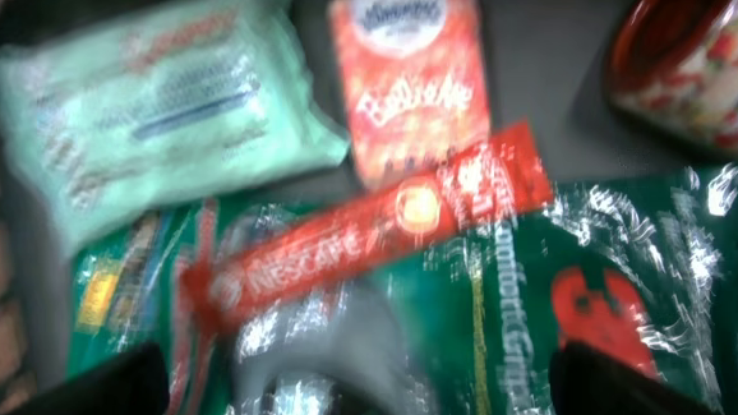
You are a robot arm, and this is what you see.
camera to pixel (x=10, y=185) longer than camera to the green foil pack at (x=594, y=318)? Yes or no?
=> yes
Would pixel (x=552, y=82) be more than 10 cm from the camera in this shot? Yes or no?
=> yes
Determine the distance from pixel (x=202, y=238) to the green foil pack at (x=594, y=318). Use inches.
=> About 6.2 in.
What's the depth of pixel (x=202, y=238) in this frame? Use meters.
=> Looks like 0.177 m.
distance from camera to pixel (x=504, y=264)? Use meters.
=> Around 0.158 m.
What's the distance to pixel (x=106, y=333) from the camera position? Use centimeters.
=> About 17.8 cm.
